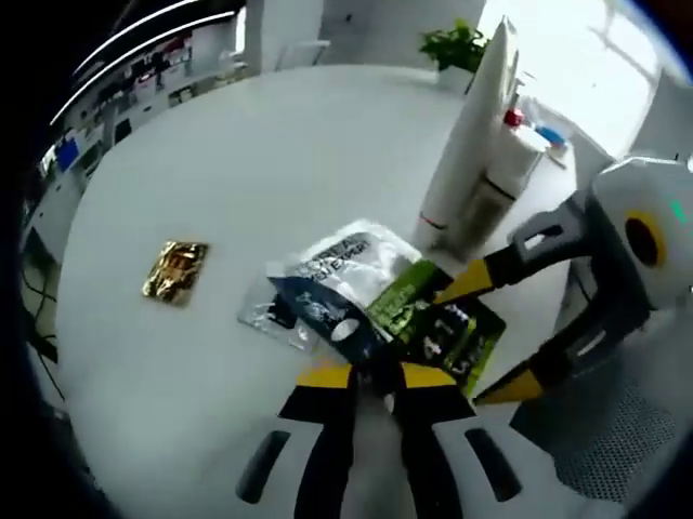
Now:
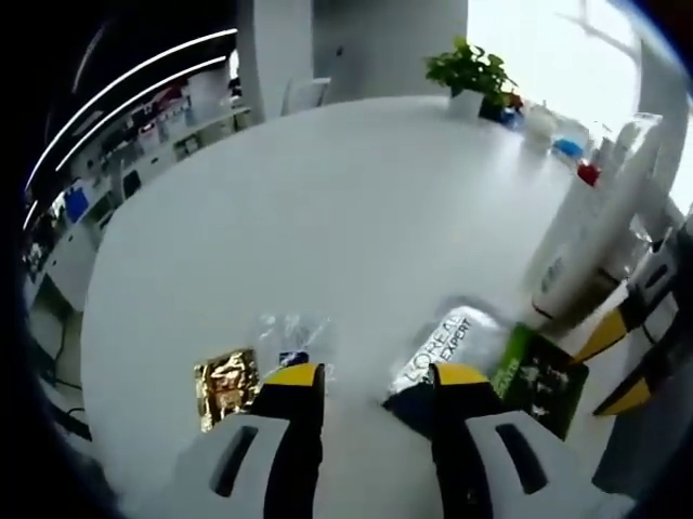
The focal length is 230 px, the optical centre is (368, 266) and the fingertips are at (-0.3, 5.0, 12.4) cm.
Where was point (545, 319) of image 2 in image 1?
[436, 231]
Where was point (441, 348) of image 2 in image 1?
[331, 259]
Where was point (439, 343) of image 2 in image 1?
[334, 254]
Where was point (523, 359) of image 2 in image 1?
[421, 289]
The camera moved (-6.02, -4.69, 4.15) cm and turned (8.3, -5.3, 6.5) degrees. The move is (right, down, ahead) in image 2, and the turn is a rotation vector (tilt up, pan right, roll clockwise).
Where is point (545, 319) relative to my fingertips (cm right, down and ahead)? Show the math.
In image 1: (436, 231)
Lens distortion: too large to triangulate
Depth ≈ 13.3 cm
Right of the camera ≈ 13.4 cm
Down from the camera ≈ 4.1 cm
From the fingertips = (right, down, depth) − fingertips = (13.4, 4.1, 13.3) − (-0.3, 5.0, 12.4) = (13.7, -0.9, 0.9) cm
Would closing now pinch that exact spot? no
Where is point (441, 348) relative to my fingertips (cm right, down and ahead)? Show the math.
In image 1: (331, 259)
Lens distortion: small
With the camera's turn undone = (331, 259) rotated by (-8.3, 5.3, -6.5) degrees = (354, 295)
Parallax in x = 354 − 441 = -87 px
Pixels from centre = 354 − 368 = -14 px
Depth = (focal length × move right − pixels from centre × move ahead) ÷ parallax = (230 × (-6.02) − (-14) × 4.15) ÷ (-87) = (-1384.6 − (-58.1)) ÷ (-87) = -1326.5 ÷ (-87) = 15.2 cm
Right of the camera ≈ 5.2 cm
Down from the camera ≈ 6.0 cm
From the fingertips = (right, down, depth) − fingertips = (5.2, 6.0, 15.2) − (-0.3, 5.0, 12.4) = (5.5, 1.0, 2.8) cm
Would closing now pinch that exact spot? no
